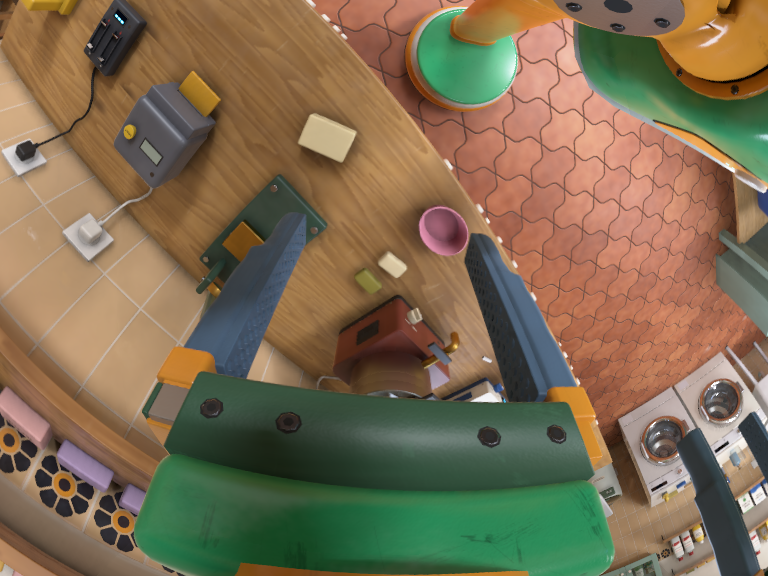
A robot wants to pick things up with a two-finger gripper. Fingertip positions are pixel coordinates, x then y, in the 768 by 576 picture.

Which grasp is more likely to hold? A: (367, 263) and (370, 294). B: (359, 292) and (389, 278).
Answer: B

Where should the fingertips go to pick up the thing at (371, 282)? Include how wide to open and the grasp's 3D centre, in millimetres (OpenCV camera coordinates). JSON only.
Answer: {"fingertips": [[357, 286], [378, 272]], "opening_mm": 55, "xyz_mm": [-31, -17, 667]}

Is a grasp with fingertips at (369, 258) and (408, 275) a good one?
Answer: Yes

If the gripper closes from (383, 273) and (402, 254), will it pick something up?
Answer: Yes

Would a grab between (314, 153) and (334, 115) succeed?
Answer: Yes

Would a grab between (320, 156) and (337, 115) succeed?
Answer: Yes

